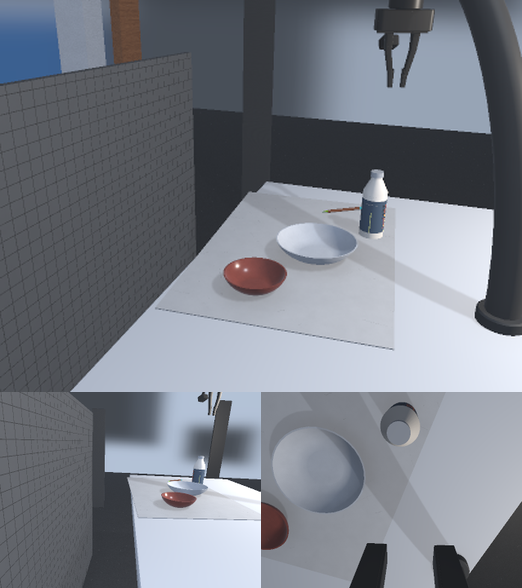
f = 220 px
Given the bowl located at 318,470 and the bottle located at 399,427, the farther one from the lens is the bowl.
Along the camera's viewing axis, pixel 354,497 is 465mm out.
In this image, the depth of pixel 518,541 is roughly 1282mm.
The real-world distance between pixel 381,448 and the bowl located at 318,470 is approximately 142mm.
